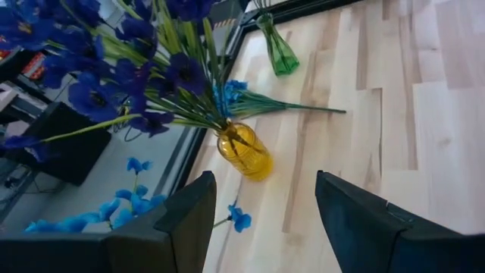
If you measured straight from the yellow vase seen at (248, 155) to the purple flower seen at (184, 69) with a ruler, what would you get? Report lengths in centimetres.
21.6 cm
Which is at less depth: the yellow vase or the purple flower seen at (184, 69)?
The purple flower
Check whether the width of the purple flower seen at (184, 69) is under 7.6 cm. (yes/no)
Yes
